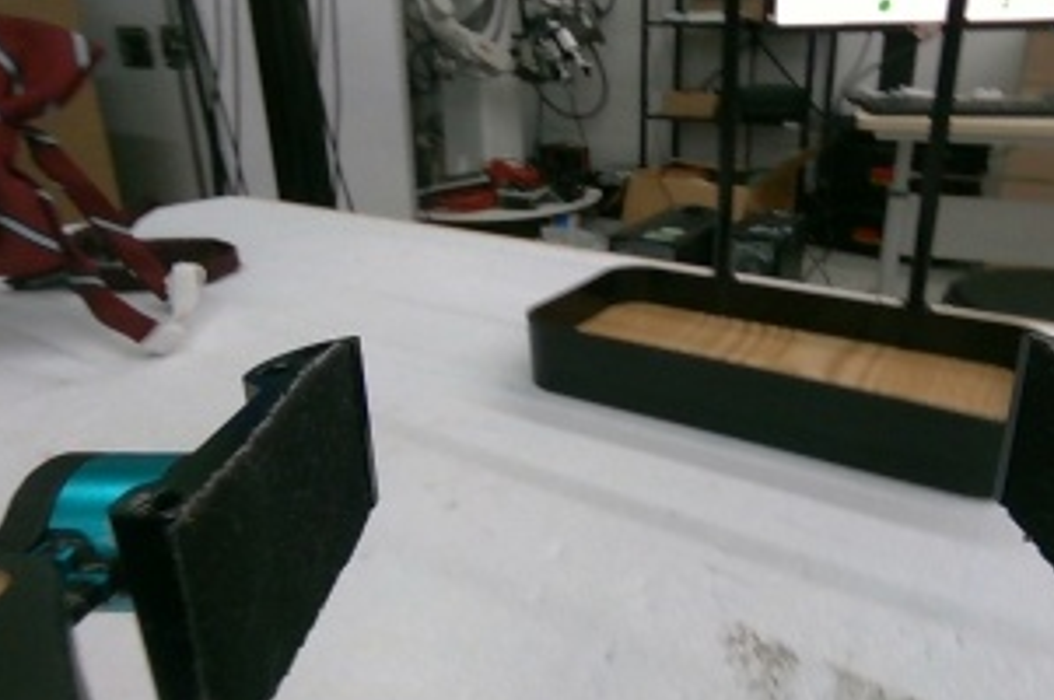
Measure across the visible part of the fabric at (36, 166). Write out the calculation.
Actual span ≈ 11.8 cm
Endpoints: (1, 273), (79, 37)
Span in the image = sqrt((79 - 1)^2 + (273 - 37)^2) = 249 px
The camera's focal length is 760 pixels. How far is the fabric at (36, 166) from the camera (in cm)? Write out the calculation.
Distance = focal length * actual span / span in the image = 760 * 11.8 / 249 = 36.0 cm
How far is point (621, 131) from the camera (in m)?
3.638
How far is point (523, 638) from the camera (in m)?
0.191
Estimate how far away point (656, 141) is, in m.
3.616
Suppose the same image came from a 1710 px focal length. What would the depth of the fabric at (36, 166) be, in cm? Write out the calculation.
Distance = focal length * actual span / span in the image = 1710 * 11.8 / 249 = 81.0 cm
